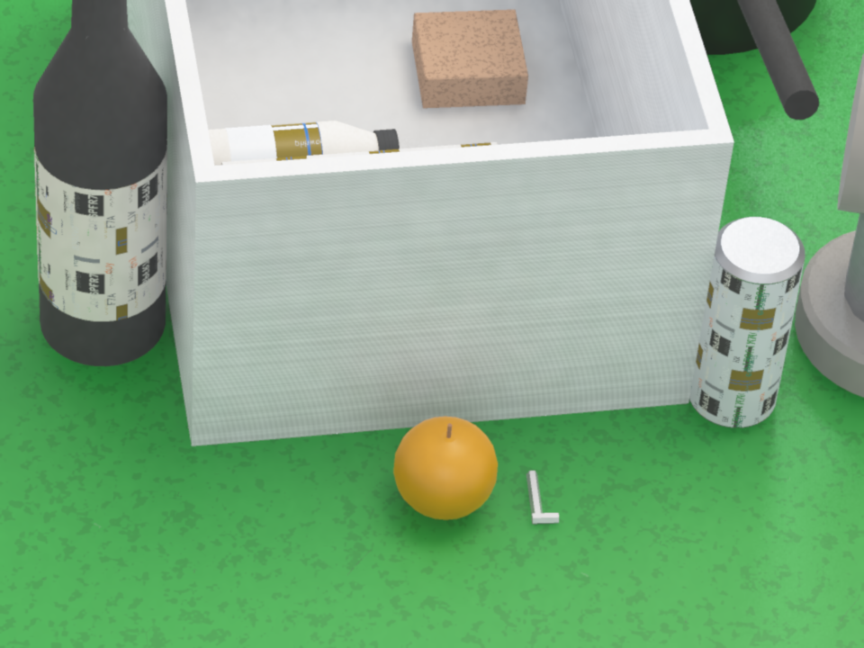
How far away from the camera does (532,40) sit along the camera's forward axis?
232.3cm

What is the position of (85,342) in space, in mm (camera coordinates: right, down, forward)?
(-206, 11, 2095)

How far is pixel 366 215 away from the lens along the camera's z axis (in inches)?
76.84

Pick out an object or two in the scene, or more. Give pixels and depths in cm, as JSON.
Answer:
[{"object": "box", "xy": [469, 58], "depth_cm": 226.8}, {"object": "can", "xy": [747, 321], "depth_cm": 203.4}]

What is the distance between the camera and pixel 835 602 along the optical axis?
202.2 centimetres

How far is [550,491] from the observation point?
2.065 m

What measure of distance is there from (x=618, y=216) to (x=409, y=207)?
122mm

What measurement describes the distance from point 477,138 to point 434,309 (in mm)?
265

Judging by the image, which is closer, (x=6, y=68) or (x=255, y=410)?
(x=255, y=410)

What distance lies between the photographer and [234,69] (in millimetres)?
2286

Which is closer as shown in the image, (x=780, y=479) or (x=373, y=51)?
(x=780, y=479)

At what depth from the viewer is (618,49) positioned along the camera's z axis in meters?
2.178

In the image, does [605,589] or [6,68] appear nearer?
[605,589]

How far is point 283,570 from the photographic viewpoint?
6.606 feet

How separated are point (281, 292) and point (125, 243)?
0.356 ft

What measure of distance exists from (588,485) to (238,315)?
23.7 centimetres

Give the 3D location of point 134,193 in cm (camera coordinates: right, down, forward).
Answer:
(-17.0, -7.4, 201.1)

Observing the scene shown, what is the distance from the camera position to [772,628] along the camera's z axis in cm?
200.6
